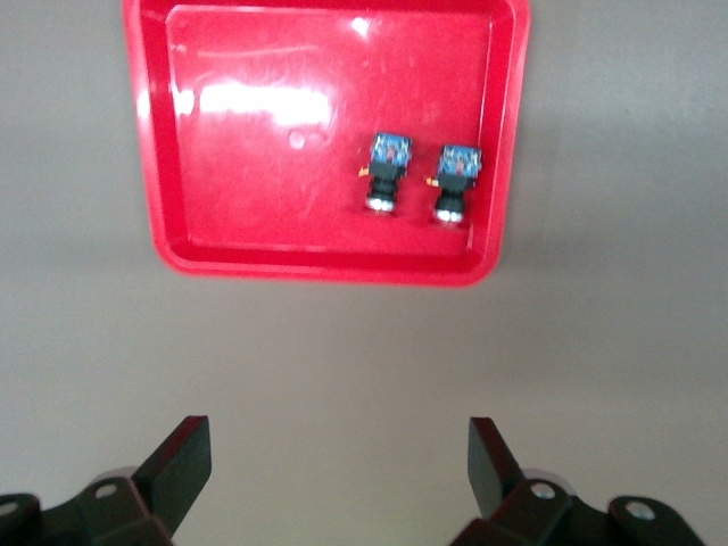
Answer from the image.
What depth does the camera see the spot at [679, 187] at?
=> 41.9 cm
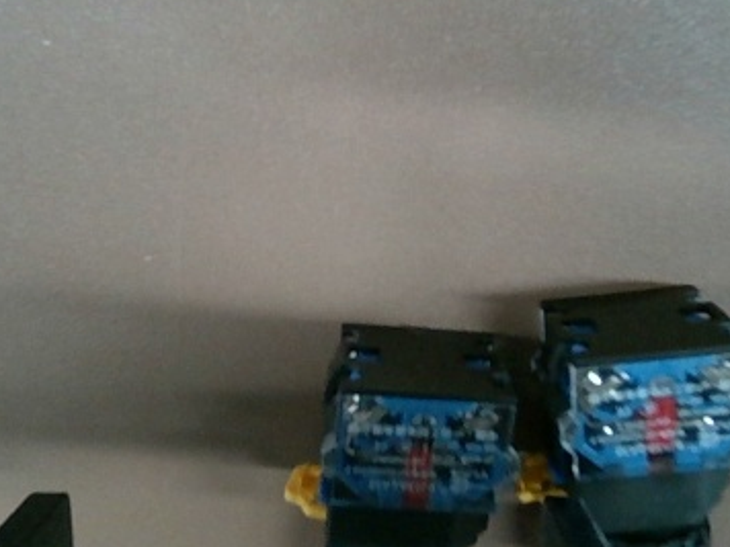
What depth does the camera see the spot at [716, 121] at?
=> 15.1 cm
